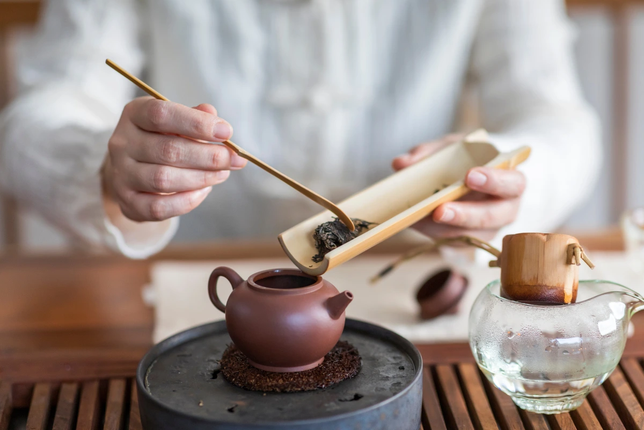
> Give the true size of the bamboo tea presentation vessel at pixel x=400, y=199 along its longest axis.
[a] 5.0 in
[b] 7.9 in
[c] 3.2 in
[b]
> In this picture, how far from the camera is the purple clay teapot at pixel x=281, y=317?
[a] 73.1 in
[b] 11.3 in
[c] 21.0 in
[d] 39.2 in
[c]
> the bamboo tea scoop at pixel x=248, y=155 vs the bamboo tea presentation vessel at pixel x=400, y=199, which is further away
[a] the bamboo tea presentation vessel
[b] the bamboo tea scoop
[a]
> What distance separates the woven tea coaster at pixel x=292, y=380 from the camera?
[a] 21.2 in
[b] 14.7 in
[a]
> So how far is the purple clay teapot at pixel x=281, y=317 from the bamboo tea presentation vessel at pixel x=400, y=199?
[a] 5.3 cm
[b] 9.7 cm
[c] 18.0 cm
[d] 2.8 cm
[c]
